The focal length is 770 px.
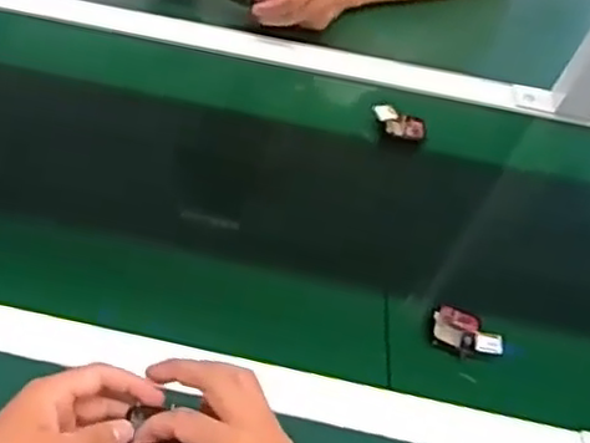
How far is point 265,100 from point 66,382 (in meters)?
0.529

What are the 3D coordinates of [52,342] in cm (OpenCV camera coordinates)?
(-40.4, 20.2, 123.5)

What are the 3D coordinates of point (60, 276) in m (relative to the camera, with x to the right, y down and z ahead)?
(-0.194, 0.045, 0.617)

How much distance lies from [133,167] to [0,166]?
150 mm

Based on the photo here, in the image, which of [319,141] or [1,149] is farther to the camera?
[319,141]

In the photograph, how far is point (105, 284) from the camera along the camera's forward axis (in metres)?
0.631

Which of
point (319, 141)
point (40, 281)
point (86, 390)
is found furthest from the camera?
point (319, 141)

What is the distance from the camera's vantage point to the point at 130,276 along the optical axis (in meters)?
0.641

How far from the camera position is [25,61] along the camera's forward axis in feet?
2.667

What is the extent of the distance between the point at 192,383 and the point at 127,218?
17.31 inches

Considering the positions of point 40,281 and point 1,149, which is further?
point 1,149

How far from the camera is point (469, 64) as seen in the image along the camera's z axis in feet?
3.189

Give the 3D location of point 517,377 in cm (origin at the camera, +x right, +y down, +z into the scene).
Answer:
(16.7, 12.4, 63.9)

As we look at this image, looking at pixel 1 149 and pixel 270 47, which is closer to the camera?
pixel 1 149

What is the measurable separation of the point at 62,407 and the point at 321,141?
519 millimetres

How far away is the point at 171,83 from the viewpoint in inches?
34.38

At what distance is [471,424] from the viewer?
625 millimetres

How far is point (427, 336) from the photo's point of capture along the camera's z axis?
2.117 ft

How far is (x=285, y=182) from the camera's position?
91.0cm

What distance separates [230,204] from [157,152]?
0.104 metres

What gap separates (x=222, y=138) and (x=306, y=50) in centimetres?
13.8

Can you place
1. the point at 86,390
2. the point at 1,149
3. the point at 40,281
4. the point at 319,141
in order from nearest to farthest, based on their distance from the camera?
the point at 86,390 → the point at 40,281 → the point at 1,149 → the point at 319,141

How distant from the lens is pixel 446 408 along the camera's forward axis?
637 millimetres
